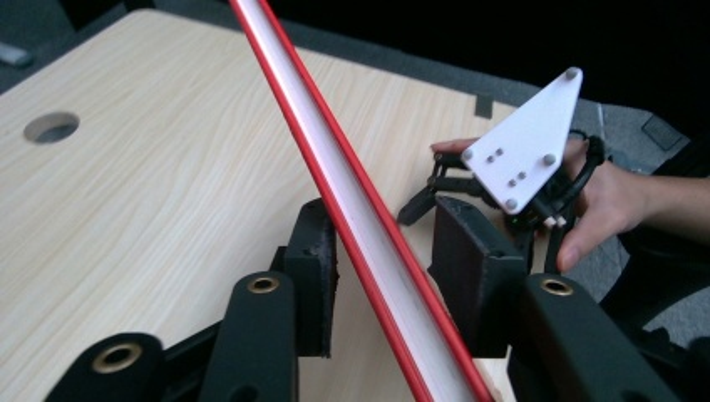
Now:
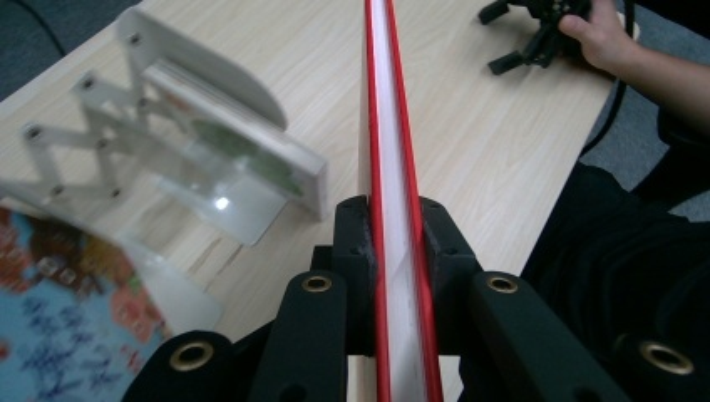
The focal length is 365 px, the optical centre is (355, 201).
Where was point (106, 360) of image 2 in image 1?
out of view
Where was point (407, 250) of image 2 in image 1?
moved
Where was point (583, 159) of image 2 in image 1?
hidden
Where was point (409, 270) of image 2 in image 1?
moved
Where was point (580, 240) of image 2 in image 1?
out of view
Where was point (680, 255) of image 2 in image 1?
out of view
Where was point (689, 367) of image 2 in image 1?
on the gripper
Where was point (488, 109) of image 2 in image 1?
hidden
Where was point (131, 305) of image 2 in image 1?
out of view
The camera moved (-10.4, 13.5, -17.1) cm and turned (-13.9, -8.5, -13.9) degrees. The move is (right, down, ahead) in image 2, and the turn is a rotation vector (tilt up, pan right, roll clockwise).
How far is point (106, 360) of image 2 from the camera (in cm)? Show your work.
In image 1: out of view, so can't triangulate
Depth ≈ 23.8 cm
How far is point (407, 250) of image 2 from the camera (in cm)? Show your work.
In image 1: it moved, so can't triangulate
Depth ≈ 8.6 cm
